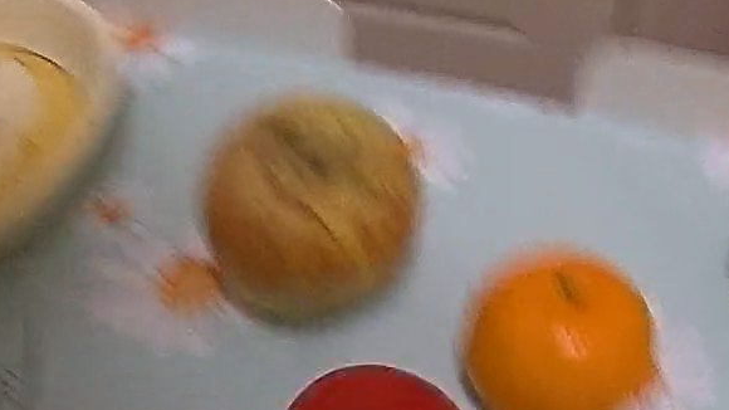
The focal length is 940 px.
Copying the photo's arrangement of the smaller orange at pixel (561, 342) and the russet apple onto a shelf, which side would the smaller orange at pixel (561, 342) occupy, left or right?
right
If the screen darkens row by row starting at the top, which of the smaller orange at pixel (561, 342) or the russet apple goes dark first?
the russet apple
Which side of the smaller orange at pixel (561, 342), left or right in the camera view, faces away from the russet apple?
right
